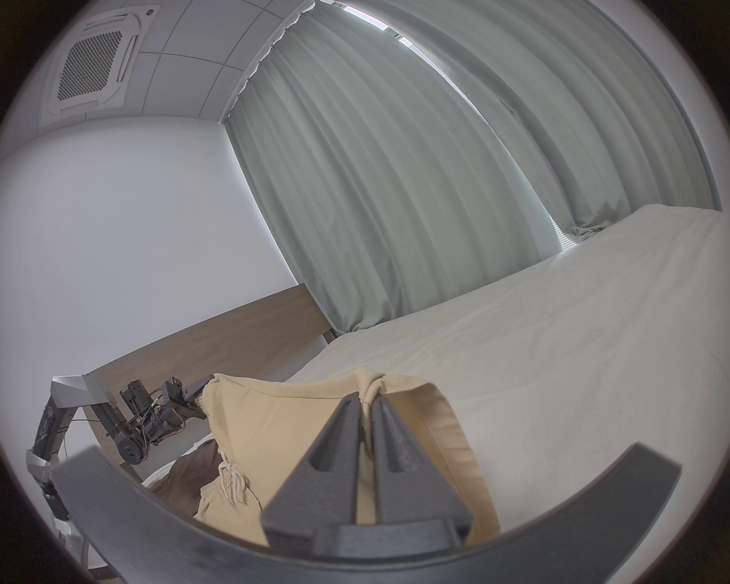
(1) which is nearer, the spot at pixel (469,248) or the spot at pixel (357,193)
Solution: the spot at pixel (469,248)
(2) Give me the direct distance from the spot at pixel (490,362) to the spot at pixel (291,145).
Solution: 158.9 centimeters
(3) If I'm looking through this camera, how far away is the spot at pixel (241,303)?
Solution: 110.9 centimeters
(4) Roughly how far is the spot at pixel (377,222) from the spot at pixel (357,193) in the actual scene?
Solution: 19.9 centimeters
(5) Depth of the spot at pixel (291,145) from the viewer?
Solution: 112.4 centimeters
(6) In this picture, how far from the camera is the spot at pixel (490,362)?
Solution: 34.9 centimeters
